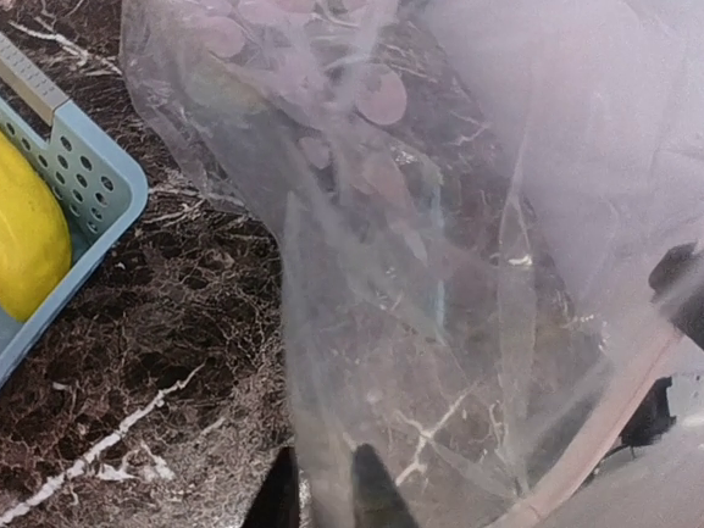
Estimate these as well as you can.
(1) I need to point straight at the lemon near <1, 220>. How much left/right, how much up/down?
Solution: Translate 14.7 cm to the left and 3.3 cm up.
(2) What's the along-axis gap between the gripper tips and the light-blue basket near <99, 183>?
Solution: The light-blue basket near <99, 183> is 11.1 cm ahead.
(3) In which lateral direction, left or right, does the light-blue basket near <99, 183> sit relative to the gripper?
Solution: Left, that's it.
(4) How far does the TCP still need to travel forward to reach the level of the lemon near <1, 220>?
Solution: Something like 8.1 cm.
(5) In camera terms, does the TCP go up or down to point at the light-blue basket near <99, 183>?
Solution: Looks like up.
